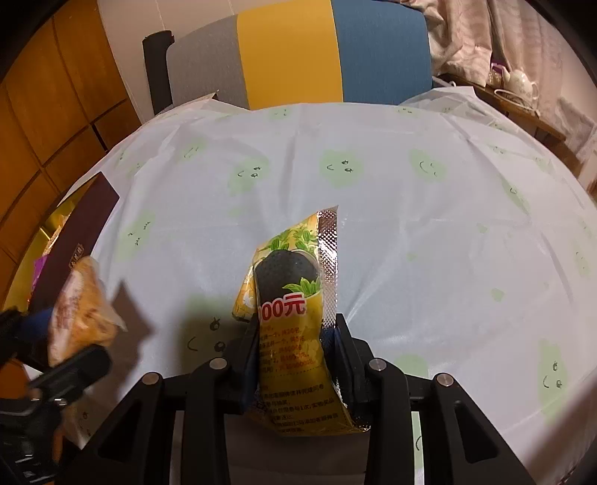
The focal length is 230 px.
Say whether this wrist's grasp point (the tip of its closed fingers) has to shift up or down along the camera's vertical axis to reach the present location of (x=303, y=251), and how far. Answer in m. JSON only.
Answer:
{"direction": "up", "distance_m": 0.041}

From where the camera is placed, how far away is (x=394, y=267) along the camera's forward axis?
0.460ft

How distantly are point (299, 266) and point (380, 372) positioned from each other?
0.058 meters

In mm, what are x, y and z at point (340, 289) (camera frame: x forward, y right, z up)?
(136, 26, -18)

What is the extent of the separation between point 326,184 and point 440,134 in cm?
22.5

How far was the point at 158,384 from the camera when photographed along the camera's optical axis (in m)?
0.062

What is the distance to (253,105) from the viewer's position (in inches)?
30.28

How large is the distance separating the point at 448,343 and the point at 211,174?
26.6 cm

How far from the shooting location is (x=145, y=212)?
213 mm

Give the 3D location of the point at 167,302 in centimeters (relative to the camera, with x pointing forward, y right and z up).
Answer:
(14.4, -9.3, -3.0)

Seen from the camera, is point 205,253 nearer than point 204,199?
Yes

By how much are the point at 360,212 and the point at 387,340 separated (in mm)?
101

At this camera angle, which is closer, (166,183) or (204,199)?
(204,199)

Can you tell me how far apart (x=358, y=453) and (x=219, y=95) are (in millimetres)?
1072

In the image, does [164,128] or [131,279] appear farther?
[164,128]

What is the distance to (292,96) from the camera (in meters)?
0.729

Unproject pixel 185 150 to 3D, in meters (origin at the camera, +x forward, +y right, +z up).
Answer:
(0.294, -0.171, 0.169)

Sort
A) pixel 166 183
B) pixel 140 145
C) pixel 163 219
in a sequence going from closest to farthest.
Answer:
pixel 163 219 < pixel 166 183 < pixel 140 145

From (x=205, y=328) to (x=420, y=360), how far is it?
12.7cm

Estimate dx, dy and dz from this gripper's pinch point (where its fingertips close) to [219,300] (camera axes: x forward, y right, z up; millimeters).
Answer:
(12, -51, 11)

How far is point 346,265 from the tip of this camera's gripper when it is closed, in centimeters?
4.9

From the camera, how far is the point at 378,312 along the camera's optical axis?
0.407 feet

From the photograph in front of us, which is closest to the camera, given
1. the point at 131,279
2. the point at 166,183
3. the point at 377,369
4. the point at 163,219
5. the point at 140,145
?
the point at 377,369

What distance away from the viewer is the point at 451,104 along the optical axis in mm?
458

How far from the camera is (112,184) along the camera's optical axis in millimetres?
301

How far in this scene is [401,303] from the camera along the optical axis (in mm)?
125

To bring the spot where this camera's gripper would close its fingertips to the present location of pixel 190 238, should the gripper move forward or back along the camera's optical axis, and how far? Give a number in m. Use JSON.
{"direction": "forward", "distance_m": 0.048}
